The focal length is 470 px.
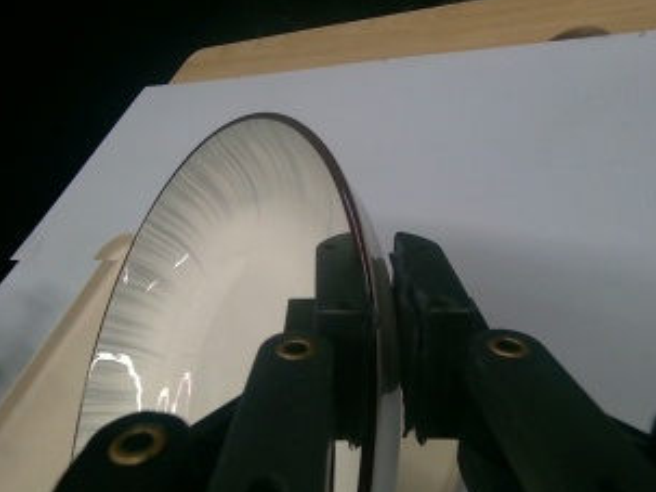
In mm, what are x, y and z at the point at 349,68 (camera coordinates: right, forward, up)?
(20, 439, 167)

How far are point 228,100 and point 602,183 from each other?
1.281 ft

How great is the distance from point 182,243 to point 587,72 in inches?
10.98

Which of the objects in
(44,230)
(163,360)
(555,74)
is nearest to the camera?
(163,360)

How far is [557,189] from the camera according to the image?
271mm

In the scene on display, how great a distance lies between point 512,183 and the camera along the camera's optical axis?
0.288 metres

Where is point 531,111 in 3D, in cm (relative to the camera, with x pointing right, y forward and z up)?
(13.6, 31.1, 9.0)

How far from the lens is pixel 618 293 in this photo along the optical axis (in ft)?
0.739

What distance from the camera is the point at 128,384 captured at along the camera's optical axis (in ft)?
0.654

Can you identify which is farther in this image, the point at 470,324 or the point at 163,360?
the point at 163,360

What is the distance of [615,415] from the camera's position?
0.201m

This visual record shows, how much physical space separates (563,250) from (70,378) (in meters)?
0.387

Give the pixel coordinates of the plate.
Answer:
(232, 308)

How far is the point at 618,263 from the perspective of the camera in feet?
0.764

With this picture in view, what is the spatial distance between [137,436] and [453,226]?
0.257 metres

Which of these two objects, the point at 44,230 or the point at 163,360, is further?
the point at 44,230

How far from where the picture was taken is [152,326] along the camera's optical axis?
20.7 cm

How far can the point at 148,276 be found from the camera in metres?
0.207
